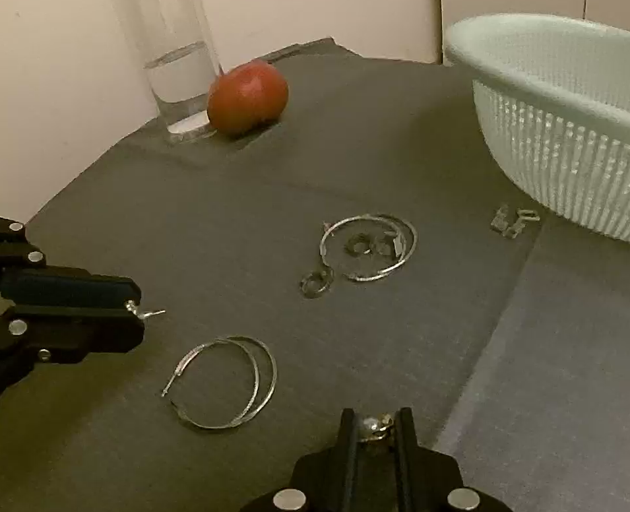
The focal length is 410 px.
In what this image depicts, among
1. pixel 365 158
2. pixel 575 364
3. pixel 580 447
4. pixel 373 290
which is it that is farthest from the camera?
pixel 365 158

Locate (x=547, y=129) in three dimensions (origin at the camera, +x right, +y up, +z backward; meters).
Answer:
(0.089, 0.054, -0.137)

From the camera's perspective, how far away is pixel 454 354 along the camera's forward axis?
131 mm

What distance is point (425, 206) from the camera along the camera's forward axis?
193 mm

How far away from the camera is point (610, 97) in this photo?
0.721ft

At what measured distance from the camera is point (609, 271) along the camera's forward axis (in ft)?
0.463

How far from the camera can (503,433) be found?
10.6 centimetres

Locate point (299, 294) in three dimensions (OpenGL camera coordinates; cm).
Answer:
(-0.6, -1.6, -16.6)

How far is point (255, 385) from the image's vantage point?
13.9 centimetres

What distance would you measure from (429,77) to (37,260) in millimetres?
323

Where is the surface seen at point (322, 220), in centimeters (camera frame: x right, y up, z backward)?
(0.3, 1.8, -19.9)

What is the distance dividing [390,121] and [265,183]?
10.0cm

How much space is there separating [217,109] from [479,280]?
22.2 centimetres

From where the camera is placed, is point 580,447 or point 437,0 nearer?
point 580,447

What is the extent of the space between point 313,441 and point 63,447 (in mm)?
113

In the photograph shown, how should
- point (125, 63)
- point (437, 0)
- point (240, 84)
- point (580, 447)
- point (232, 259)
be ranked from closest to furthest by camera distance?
point (580, 447), point (232, 259), point (240, 84), point (125, 63), point (437, 0)

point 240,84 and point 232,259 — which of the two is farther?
point 240,84

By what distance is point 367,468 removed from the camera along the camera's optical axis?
10.8 cm

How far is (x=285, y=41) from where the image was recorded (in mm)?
843

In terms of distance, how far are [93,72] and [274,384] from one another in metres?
0.623

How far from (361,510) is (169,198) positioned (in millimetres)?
218

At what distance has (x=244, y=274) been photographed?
0.599ft

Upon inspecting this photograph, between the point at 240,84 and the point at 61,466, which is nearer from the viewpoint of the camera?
the point at 61,466
